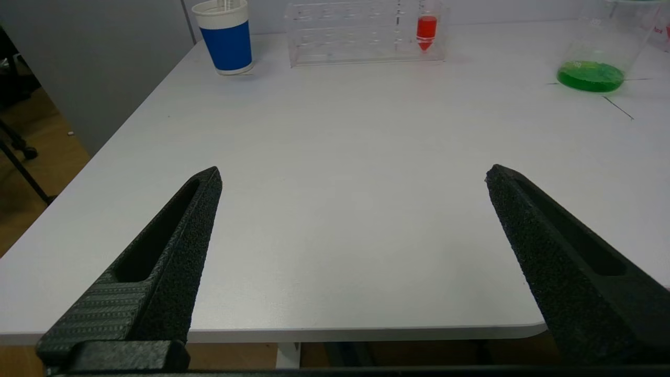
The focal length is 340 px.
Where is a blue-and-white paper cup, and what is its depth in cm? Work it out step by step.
Location: (226, 36)
Opposite edges: (203, 39), (249, 35)
Size in pixels = sqrt((249 - 203)^2 + (39 - 35)^2) = 46 px
Actual size: about 6.7 cm
Depth = focal length * actual size / size in pixels = 340 * 6.7 / 46 = 49.5 cm
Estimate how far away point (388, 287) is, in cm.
24.4
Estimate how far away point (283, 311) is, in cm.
23.4
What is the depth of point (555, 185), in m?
0.31
